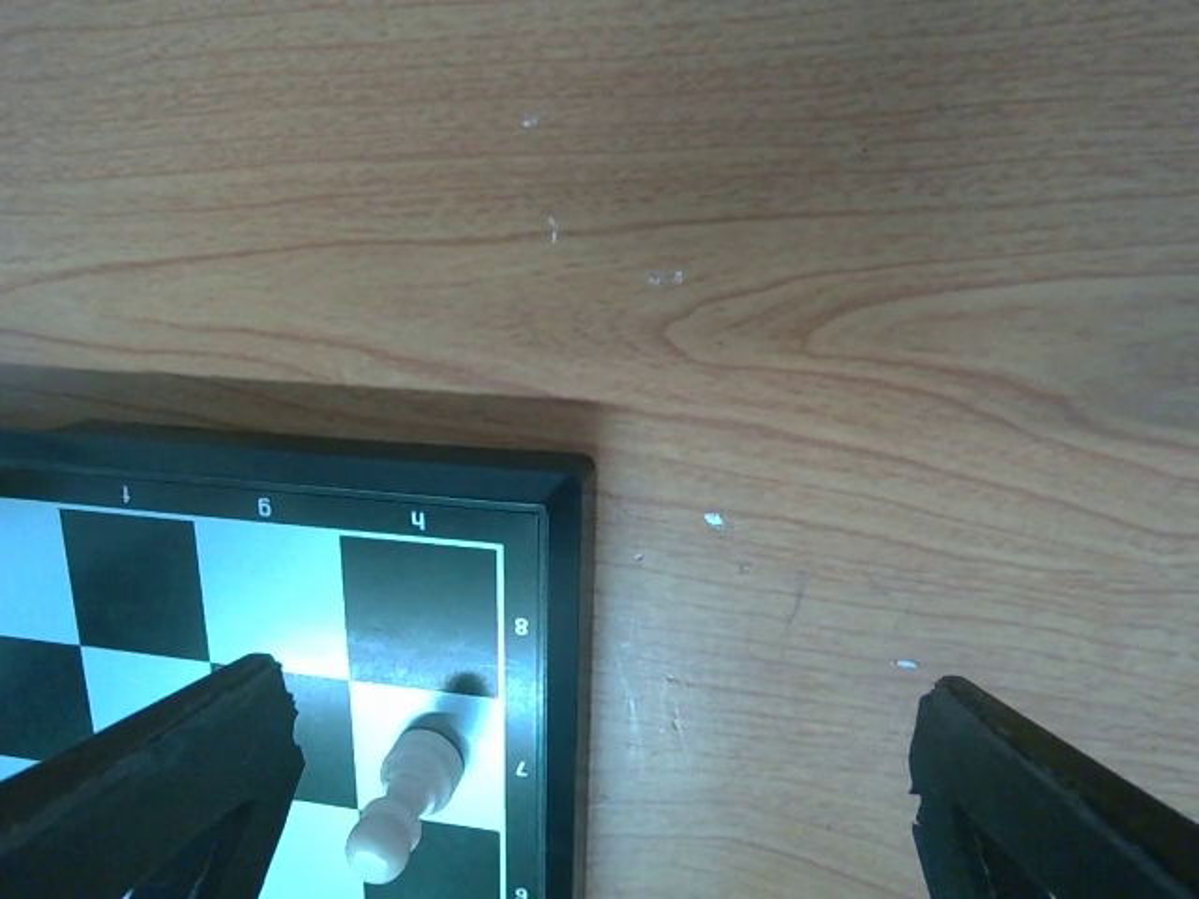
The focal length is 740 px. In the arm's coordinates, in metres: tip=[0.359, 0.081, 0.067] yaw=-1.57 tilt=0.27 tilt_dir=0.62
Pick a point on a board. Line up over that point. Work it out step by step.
Board: pixel (409, 579)
Where the gripper would land: (655, 554)
Error right in the picture ≈ -0.046 m
Error up in the picture ≈ -0.002 m
Picture right, in the arm's axes = (cos(yaw), sin(yaw)) = (cos(-1.57), sin(-1.57)) = (0.001, -1.000)
Picture up, in the arm's axes = (-sin(yaw), cos(yaw)) = (1.000, 0.001)
Move = error right · picture right + error up · picture up = -0.046 · (0.001, -1.000) + (-0.002) · (1.000, 0.001) = (-0.002, 0.046) m
New position = tip + move = (0.359, 0.081) + (-0.002, 0.046) = (0.357, 0.127) m
Length of the move = √((-0.002)² + 0.046²) = 0.046 m
Lined up before moving (within 0.02 m)? 0.046 ≥ 0.02, so no
